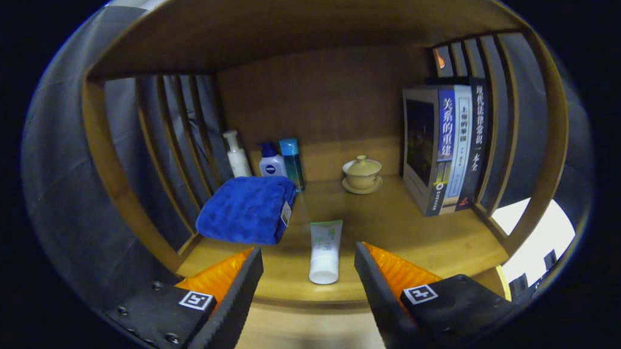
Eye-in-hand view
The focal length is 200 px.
How much is the distance from point column 379, row 60 to point column 444, row 113, in cm?
27.3
how far away is point column 379, row 60 from the camera in this shot
[cm]
38.9
What's the camera depth reading for point column 295, row 47, in cm?
35.1
Tell me whether point column 387, row 144 is closer to the camera than point column 158, row 245.
No.
What's the range from the camera to point column 444, row 113, in cm?
22.9
quick q: point column 363, row 224 farther from cam than point column 302, row 188?
No.
